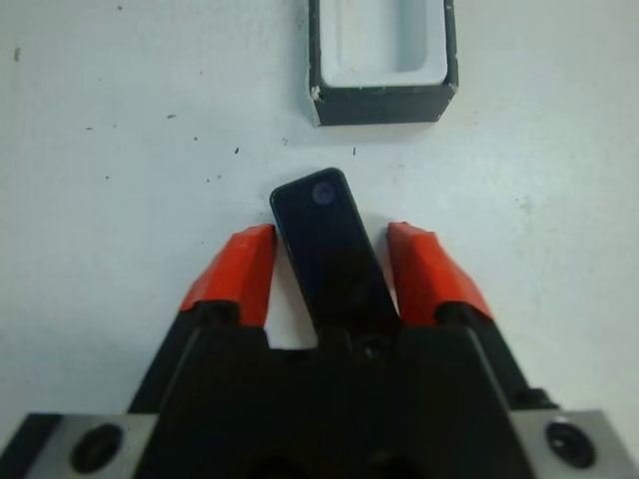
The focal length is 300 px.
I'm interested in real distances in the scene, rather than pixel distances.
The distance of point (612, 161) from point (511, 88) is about 5 cm.
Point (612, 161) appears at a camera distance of 11 cm.
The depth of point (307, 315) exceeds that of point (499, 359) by 6 cm.
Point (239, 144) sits 12 cm from the camera.
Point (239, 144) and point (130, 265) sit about 7 cm from each other.
